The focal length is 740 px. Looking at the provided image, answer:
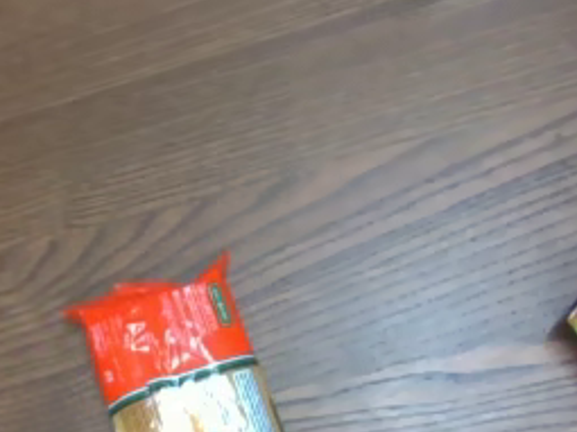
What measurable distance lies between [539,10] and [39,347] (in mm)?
347

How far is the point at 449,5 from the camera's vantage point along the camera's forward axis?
1.545 feet

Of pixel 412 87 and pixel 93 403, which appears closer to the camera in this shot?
pixel 93 403

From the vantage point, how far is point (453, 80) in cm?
45.3

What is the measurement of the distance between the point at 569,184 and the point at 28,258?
30.5 centimetres

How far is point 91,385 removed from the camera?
0.396 metres

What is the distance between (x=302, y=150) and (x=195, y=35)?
0.350ft

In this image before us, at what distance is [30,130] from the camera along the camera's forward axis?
0.458 m

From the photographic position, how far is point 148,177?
44.1 cm

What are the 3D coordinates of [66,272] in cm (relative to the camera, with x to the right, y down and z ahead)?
(-13.2, 3.3, 42.1)

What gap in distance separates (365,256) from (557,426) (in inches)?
4.95

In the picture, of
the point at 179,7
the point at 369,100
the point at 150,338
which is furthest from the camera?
the point at 179,7

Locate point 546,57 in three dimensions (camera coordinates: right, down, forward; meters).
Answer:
(0.140, -0.087, 0.455)

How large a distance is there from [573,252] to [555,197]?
0.102 feet

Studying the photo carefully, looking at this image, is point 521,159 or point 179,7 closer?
point 521,159

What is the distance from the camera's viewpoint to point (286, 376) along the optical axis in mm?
394

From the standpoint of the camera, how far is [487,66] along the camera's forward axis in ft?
1.491

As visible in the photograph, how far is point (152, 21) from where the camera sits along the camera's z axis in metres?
0.481

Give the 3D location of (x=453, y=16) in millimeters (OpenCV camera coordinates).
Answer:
(93, -115, 468)

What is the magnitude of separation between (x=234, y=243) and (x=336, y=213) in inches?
2.33

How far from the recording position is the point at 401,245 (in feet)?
1.372

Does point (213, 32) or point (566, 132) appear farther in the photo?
point (213, 32)

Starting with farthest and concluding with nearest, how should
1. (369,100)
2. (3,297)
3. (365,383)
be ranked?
(369,100)
(3,297)
(365,383)
